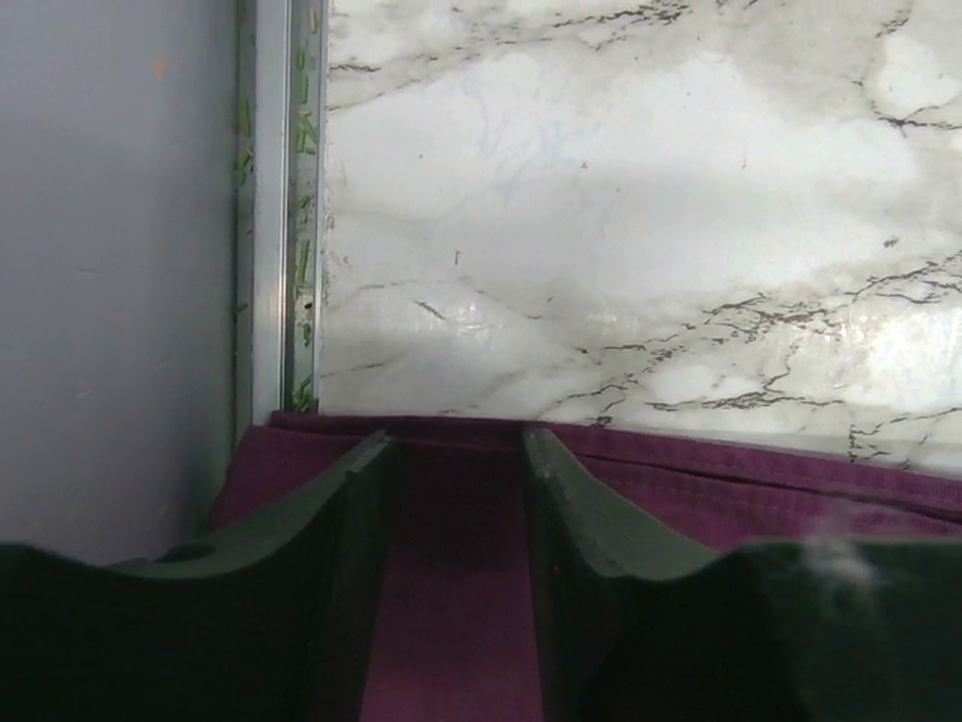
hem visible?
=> yes
